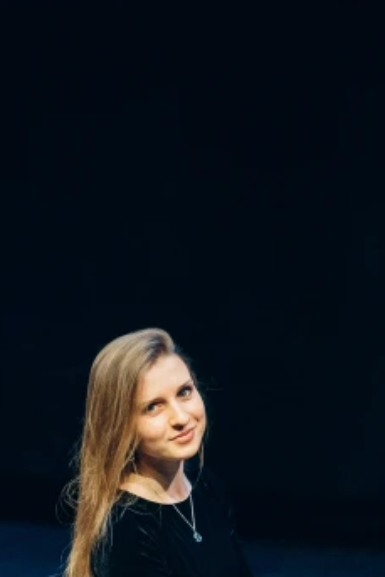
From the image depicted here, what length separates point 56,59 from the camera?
6276 millimetres

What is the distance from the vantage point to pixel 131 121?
6172 mm

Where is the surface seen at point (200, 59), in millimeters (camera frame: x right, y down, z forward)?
(40, -1106, 6040)

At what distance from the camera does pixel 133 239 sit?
617 cm

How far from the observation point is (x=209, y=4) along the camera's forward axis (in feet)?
19.6

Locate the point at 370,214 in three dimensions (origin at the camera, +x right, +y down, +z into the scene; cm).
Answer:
(85, -35, 585)

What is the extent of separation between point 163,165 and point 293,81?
29.6 inches

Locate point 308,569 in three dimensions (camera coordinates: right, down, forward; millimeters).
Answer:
(540, 1299, 5495)

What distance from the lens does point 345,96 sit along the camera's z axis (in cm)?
588

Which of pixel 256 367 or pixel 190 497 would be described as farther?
pixel 256 367

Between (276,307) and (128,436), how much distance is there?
3.92 m

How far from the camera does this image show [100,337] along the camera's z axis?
626cm

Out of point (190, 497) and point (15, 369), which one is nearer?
point (190, 497)

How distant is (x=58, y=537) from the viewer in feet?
20.1

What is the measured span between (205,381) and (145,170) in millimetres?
1096

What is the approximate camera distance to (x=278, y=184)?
5967 mm

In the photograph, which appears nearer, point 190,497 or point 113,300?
point 190,497

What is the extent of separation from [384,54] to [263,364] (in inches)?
62.0

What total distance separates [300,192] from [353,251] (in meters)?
0.39

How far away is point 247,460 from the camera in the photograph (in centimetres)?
606

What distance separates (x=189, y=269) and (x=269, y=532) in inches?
55.4
